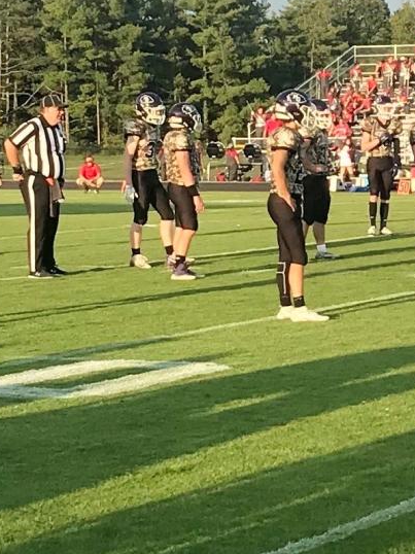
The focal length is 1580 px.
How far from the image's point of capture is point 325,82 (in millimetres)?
50732

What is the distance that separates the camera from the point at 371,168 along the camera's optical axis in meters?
20.9

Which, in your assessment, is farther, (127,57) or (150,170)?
(127,57)

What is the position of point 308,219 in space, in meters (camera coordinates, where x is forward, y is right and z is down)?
(16.91, 1.08, -0.61)

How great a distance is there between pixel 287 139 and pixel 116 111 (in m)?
66.4

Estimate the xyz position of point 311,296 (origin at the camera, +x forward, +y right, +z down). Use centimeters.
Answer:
(1390, 91, 17)

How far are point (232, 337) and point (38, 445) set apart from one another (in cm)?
369

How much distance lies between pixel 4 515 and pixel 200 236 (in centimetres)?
1526

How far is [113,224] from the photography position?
24.6 m

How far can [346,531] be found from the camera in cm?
591

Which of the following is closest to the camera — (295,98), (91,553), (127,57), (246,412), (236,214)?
(91,553)

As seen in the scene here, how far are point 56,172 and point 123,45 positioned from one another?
6316 cm

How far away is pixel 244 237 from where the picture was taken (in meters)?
21.2

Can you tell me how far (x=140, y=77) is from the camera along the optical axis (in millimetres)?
77204

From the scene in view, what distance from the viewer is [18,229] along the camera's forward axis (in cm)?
2317

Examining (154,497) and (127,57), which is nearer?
(154,497)

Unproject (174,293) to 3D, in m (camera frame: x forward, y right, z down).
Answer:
(14.27, -0.29, 0.15)

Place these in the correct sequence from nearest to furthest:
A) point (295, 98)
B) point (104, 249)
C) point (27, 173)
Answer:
point (295, 98) < point (27, 173) < point (104, 249)

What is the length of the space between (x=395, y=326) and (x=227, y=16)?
68811 millimetres

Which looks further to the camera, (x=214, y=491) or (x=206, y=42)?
(x=206, y=42)

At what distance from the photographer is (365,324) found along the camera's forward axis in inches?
464

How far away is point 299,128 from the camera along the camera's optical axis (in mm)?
12075

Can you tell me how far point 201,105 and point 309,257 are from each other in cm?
6145
